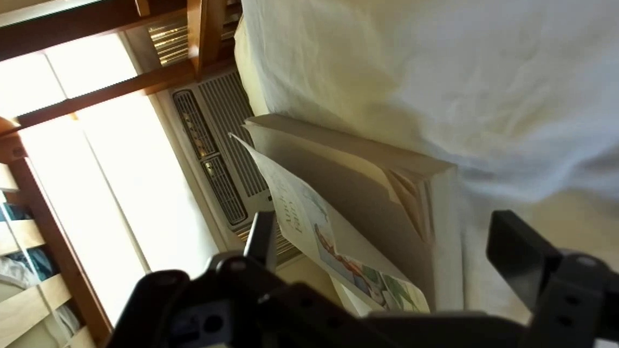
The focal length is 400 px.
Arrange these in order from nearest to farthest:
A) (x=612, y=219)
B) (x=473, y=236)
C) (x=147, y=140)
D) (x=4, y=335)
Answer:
(x=612, y=219) < (x=473, y=236) < (x=4, y=335) < (x=147, y=140)

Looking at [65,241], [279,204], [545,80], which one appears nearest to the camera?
[545,80]

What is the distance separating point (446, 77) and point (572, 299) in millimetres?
111

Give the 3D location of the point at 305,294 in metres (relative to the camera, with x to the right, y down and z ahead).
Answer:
(-0.001, 0.029, 0.095)

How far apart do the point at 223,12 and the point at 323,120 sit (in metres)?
0.712

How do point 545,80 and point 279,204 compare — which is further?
point 279,204

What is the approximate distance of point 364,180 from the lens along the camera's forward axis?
21.8cm

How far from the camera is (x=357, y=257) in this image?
0.206 meters

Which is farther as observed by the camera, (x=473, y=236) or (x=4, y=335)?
(x=4, y=335)

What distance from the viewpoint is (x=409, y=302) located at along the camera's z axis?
23.9cm

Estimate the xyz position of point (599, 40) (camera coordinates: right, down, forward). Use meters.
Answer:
(0.101, -0.047, 0.138)

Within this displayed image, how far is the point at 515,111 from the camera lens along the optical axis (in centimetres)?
17.1

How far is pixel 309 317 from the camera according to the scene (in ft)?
0.286

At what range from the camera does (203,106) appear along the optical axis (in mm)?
1198

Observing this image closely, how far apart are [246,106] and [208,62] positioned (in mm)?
179

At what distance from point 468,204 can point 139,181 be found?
3.606 feet

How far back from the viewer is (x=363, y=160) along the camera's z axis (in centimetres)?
21.3

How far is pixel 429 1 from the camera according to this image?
0.160 m

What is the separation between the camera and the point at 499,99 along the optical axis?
0.563 feet

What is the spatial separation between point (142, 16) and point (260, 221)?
867 millimetres

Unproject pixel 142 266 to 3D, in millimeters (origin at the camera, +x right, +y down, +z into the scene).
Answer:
(-478, 265, 1137)

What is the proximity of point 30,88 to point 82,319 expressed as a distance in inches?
25.24

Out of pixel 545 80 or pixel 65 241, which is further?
pixel 65 241
